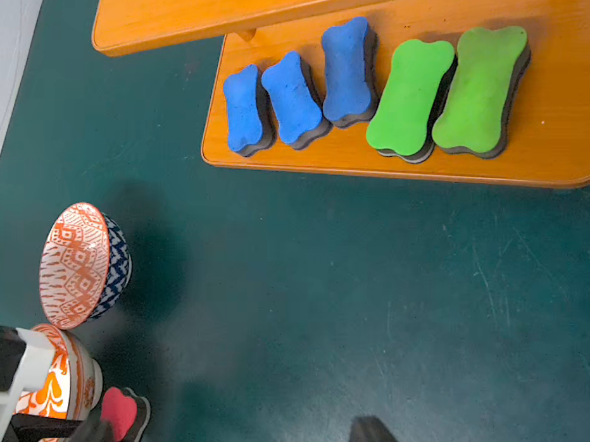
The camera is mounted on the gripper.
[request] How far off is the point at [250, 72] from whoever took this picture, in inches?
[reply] 14.2 in
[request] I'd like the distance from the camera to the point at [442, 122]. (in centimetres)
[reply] 28.4 cm
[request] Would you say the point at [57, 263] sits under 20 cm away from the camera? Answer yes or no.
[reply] no
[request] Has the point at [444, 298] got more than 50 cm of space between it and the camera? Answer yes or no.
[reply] no
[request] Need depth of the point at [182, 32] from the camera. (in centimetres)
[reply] 24.1 cm
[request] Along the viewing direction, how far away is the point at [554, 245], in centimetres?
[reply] 27.1 cm
